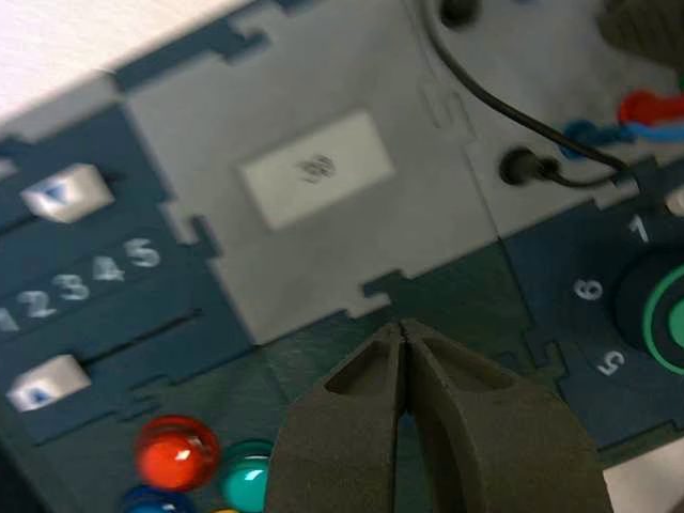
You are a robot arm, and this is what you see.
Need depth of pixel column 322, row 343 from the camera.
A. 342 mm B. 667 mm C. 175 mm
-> C
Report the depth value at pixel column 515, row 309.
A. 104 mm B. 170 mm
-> B
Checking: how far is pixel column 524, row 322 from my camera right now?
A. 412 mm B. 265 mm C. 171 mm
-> C
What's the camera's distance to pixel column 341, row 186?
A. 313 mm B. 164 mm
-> B
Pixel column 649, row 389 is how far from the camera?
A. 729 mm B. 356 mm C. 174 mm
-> C
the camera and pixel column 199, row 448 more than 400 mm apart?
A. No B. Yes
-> A
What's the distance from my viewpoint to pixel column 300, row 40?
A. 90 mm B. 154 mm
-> B
